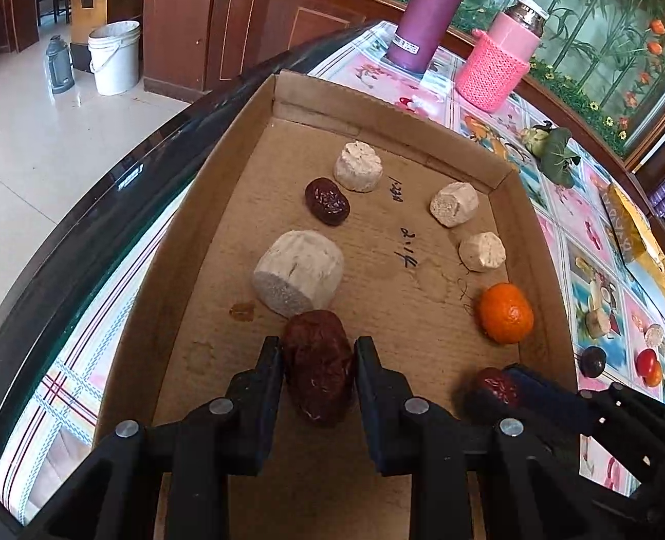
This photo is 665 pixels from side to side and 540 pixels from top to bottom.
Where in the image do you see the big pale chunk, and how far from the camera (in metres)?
(299, 273), 0.118 metres

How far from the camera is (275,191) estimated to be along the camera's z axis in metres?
0.176

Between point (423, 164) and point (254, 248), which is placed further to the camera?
point (423, 164)

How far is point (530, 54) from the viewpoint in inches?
11.35

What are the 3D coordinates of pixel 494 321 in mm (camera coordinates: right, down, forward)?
(88, 28, 153)

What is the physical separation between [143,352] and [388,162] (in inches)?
7.87

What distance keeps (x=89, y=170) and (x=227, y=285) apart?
4.314 ft

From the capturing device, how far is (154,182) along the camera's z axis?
15.7 centimetres

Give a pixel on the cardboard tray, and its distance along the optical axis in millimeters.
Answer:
[496,164], 222 millimeters

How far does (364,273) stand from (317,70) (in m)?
0.229

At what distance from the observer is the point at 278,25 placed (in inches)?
41.33

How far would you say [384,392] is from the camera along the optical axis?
88mm

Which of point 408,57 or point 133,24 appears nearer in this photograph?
point 408,57

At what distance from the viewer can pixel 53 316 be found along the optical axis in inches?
4.02

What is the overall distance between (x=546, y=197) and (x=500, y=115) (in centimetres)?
18.1

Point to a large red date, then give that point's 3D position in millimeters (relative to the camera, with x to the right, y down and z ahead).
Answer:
[319, 368], at (-4, 34, 106)

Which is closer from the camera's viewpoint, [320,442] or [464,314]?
[320,442]

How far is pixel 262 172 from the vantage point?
7.14 inches

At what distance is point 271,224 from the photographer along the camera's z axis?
0.163 m

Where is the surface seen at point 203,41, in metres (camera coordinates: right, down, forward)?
(-0.551, -0.993, 1.020)
